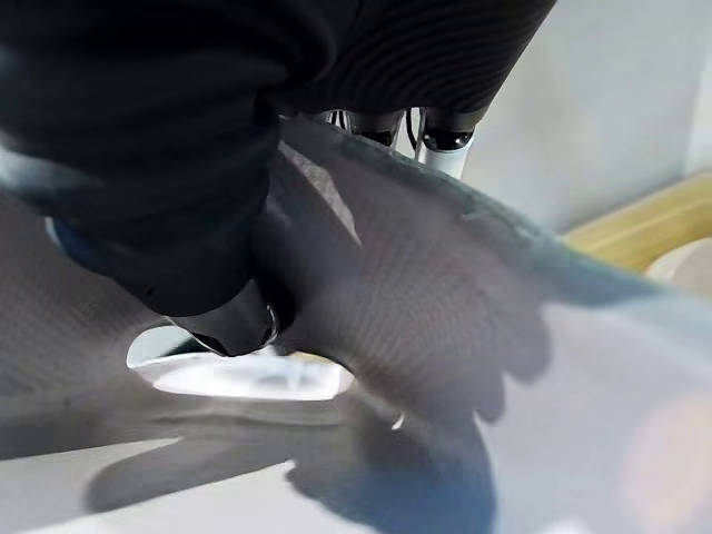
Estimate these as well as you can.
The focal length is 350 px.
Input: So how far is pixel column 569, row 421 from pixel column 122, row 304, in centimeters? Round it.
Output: The Euclidean distance from pixel column 569, row 421 to pixel column 122, row 304 measures 11 cm.
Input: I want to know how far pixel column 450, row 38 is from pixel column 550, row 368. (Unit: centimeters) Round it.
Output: The distance from pixel column 450, row 38 to pixel column 550, row 368 is 7 cm.
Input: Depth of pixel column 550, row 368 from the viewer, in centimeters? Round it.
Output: Judging by eye, pixel column 550, row 368 is 8 cm from the camera.
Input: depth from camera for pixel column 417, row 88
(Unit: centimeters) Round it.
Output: From the viewpoint of this photo, pixel column 417, row 88 is 8 cm away.
